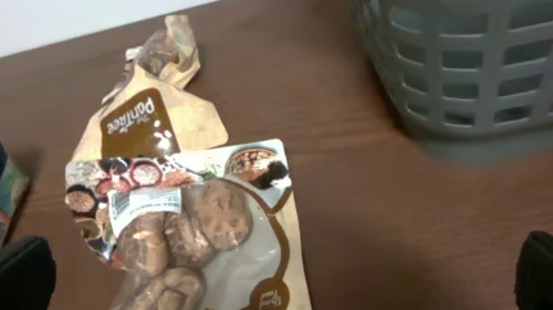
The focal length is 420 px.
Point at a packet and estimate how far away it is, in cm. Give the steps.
Pixel: (186, 215)
Endpoints: (100, 258), (300, 240)
Apparent size = sqrt((300 - 100)**2 + (258 - 240)**2) = 201 px
True size ~ 12.7 cm
Distance from the camera = focal length * true size / apparent size = 420 * 12.7 / 201 = 26.5 cm
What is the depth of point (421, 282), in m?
0.236
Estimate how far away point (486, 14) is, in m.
0.193
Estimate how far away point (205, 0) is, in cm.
62.2
